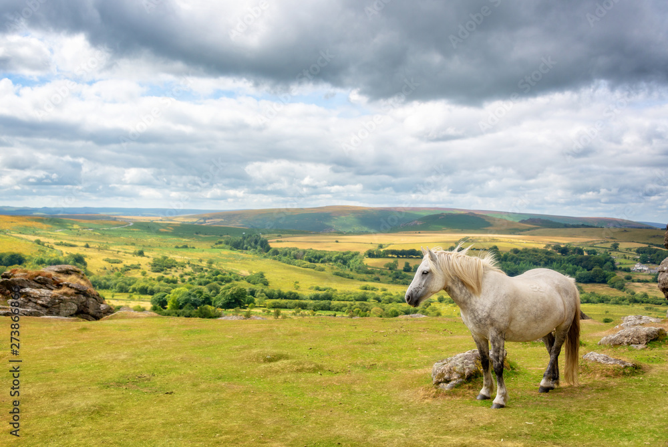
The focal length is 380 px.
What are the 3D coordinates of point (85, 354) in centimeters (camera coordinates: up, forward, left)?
(-759, 2206, 1440)

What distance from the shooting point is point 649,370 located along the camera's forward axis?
44.1 ft

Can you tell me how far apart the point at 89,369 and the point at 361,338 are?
17119 millimetres

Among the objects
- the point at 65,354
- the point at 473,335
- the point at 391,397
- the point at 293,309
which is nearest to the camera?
the point at 473,335

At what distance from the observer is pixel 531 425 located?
9398mm

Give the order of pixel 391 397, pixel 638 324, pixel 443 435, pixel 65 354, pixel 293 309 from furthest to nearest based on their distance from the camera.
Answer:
1. pixel 293 309
2. pixel 638 324
3. pixel 65 354
4. pixel 391 397
5. pixel 443 435

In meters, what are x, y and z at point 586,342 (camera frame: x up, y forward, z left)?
(-7.18, 23.08, -15.26)

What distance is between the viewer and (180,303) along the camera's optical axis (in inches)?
2208

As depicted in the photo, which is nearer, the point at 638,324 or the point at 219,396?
the point at 219,396

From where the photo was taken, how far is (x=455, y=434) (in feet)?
30.1

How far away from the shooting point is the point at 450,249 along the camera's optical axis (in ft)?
45.2

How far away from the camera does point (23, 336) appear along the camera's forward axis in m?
26.8

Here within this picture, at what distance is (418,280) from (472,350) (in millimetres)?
5834

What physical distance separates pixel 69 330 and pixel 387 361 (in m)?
25.6

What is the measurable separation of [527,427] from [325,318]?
35417mm

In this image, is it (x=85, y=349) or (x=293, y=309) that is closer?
(x=85, y=349)

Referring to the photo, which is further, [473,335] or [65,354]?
[65,354]

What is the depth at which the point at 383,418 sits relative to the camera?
11219mm

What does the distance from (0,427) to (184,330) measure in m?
21.7

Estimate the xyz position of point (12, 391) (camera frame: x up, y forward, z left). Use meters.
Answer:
(-6.39, 14.50, 12.23)

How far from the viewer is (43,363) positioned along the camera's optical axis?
65.2 ft

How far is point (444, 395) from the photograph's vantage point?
42.2 feet

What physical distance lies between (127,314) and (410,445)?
42.0 m
